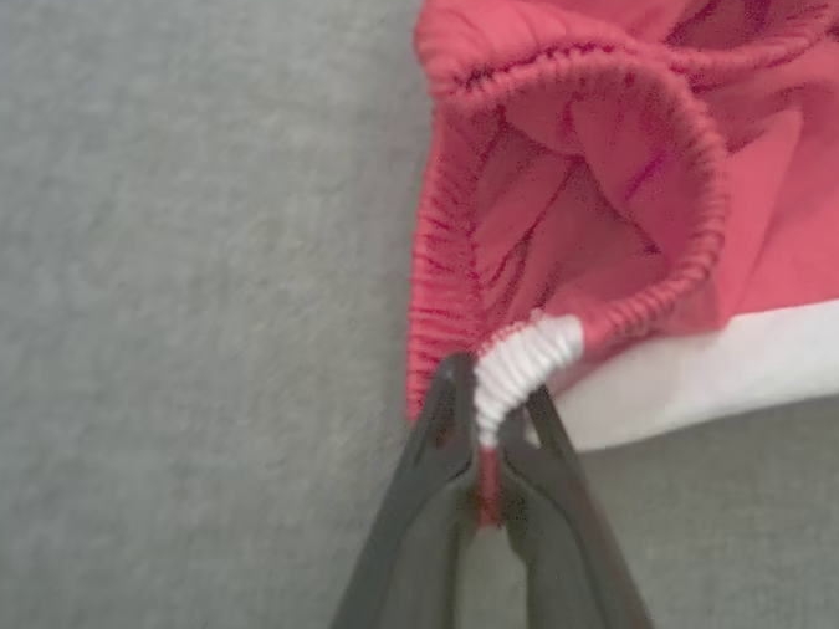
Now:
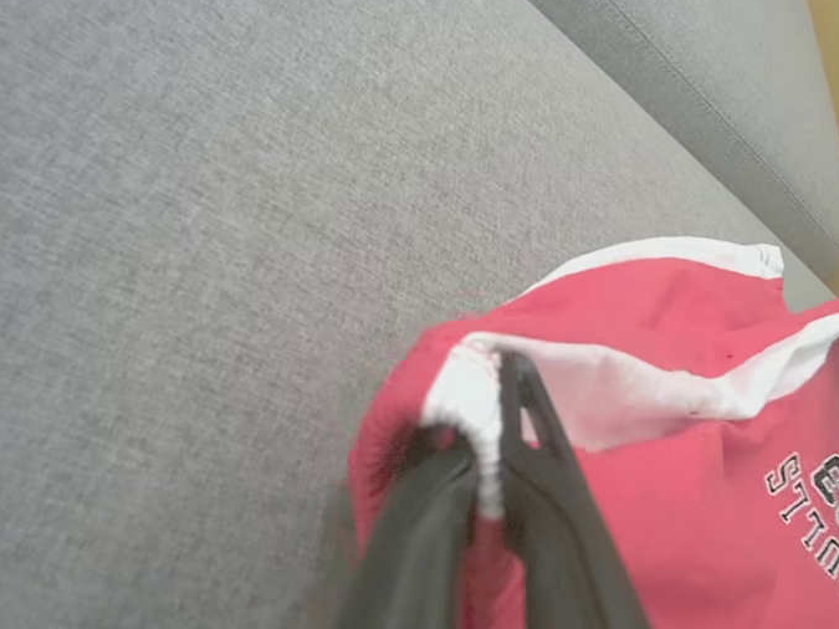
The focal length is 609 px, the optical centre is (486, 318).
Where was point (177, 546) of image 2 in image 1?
out of view
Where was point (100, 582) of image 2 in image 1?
out of view
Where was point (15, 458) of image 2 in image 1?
out of view
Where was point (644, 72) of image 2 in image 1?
out of view
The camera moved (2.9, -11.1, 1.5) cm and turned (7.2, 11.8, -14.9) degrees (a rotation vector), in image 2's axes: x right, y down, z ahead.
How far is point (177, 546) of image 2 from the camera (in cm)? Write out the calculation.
In image 1: out of view, so can't triangulate
Depth by eye ≈ 12.0 cm
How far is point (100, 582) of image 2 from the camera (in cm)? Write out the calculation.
In image 1: out of view, so can't triangulate
Depth by eye ≈ 11.1 cm
